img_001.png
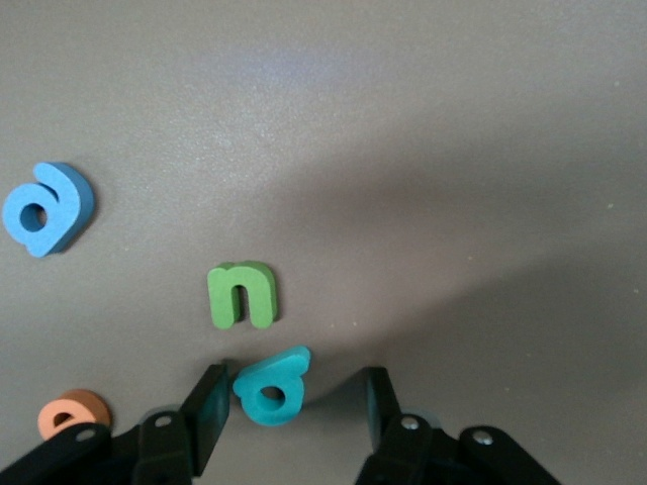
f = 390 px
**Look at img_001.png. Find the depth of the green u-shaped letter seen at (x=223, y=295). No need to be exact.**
Roughly 144 millimetres.

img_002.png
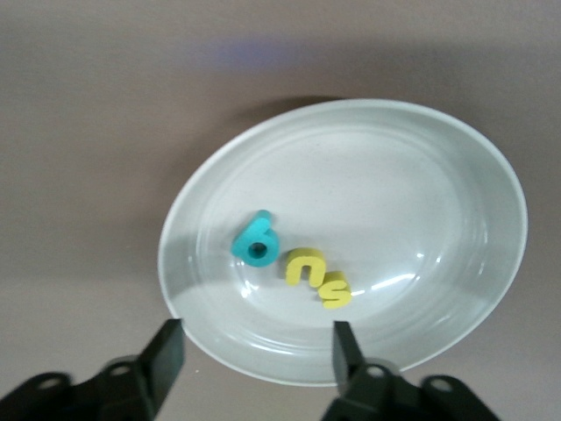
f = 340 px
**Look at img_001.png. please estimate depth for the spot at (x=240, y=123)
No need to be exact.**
It's about 142 millimetres away.

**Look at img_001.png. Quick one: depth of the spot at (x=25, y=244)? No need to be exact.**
Looks like 144 millimetres.

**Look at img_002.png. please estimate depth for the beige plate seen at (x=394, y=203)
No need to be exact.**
The beige plate seen at (x=394, y=203) sits about 190 millimetres away.

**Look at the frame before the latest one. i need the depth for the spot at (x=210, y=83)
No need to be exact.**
Roughly 141 millimetres.

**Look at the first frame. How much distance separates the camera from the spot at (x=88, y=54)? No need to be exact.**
142 millimetres or so.

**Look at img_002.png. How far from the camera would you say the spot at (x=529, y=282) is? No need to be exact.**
The camera is 233 millimetres from the spot at (x=529, y=282).

